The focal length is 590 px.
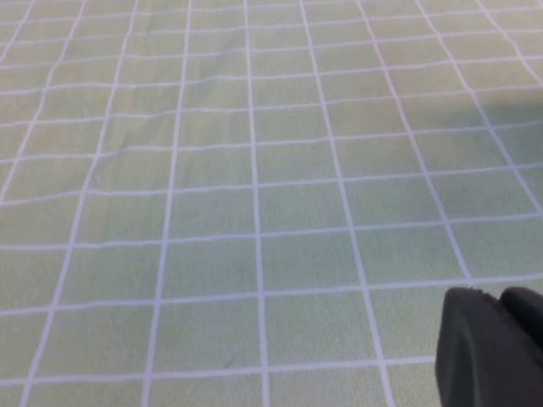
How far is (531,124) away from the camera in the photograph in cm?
37.0

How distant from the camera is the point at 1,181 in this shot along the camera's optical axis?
34.8cm

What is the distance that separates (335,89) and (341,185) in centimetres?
10.0

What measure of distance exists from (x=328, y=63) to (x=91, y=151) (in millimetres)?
181

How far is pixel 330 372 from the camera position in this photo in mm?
247

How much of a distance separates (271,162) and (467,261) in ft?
0.411

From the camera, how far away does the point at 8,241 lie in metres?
0.311

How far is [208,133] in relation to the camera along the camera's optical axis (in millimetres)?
377

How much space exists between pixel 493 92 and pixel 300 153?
0.141m

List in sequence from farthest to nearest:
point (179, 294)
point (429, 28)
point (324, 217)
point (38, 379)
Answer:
point (429, 28) > point (324, 217) > point (179, 294) > point (38, 379)

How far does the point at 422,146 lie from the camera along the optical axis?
1.172 ft

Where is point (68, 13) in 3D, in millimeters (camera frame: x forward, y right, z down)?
(509, -173, -163)

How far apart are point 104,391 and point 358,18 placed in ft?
1.176

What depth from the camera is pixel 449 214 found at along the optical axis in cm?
31.4

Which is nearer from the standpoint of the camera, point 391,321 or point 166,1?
point 391,321

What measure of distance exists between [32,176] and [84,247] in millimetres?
73

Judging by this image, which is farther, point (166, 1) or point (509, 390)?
point (166, 1)

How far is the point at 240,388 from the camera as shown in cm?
24.3

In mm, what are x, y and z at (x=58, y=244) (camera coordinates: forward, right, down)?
(308, -111, 21)

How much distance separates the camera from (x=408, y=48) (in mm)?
445

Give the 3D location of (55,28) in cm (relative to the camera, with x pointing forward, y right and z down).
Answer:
(48.9, -17.7, -14.4)

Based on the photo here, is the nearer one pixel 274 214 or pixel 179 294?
pixel 179 294

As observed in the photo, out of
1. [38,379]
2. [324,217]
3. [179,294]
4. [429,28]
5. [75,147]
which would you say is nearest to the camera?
[38,379]
